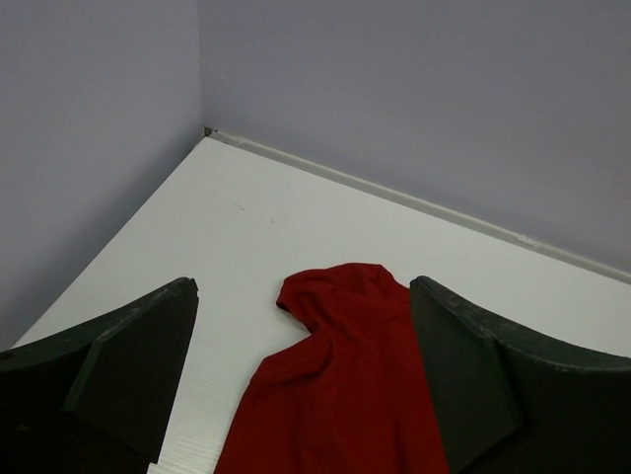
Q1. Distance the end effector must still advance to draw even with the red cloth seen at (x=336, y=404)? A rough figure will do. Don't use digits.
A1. Forty-seven millimetres

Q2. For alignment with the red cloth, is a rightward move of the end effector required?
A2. Yes

